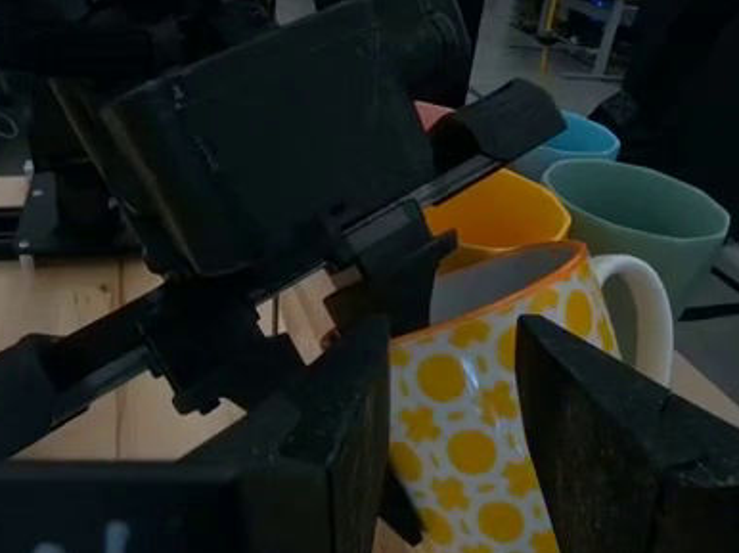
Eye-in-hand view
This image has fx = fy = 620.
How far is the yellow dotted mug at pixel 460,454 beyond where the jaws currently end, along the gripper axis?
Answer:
The yellow dotted mug at pixel 460,454: 3.7cm.
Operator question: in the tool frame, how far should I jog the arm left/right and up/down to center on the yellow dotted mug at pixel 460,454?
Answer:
It's 0.4cm to the right and 5.2cm down in the gripper's frame.
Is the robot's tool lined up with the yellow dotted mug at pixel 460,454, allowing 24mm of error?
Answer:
No.
